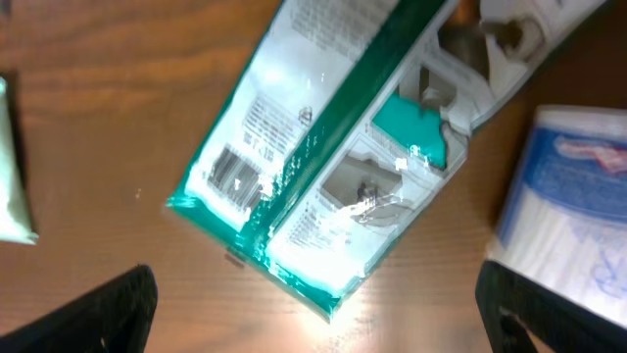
Operator: on the wrist cam picture how far up or down is the packet located at (x=329, y=156) from where the fingers aim
(in centimetres)
Robot: up: 0.6
Operator: Give the along-axis distance from the fingertip plane to the packet located at (x=329, y=156). (in centimetres) Just the number.
Robot: 9.5
Operator: How far left/right must the TCP travel to sit in line with the packet located at (x=329, y=156)? (in centimetres)
Robot: right: 1.0
